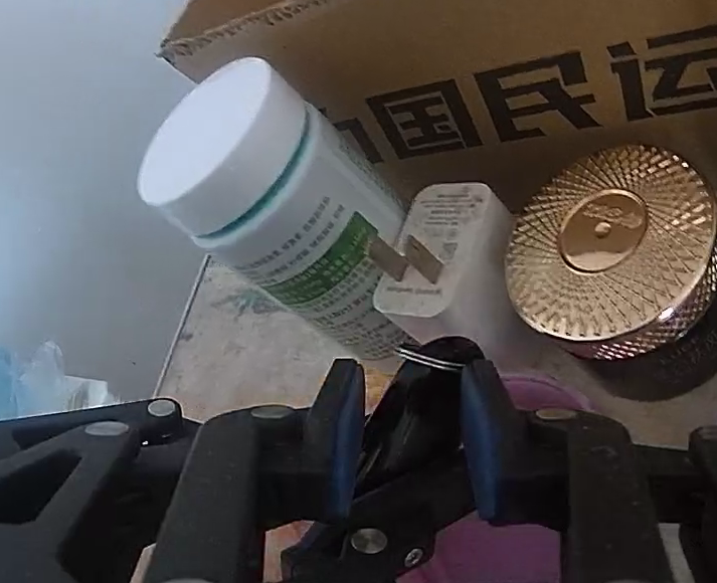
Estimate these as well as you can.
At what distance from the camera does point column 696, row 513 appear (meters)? Roughly 0.084 meters from the viewpoint.
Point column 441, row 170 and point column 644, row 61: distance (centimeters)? approx 8.8 centimeters
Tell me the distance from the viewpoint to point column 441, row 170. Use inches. Point column 441, row 170 sits about 9.7 inches away.
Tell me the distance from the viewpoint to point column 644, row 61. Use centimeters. About 17.0 centimeters.
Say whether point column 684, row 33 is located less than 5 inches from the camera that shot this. No.
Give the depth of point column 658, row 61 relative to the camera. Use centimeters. Looks like 16.8 centimeters.
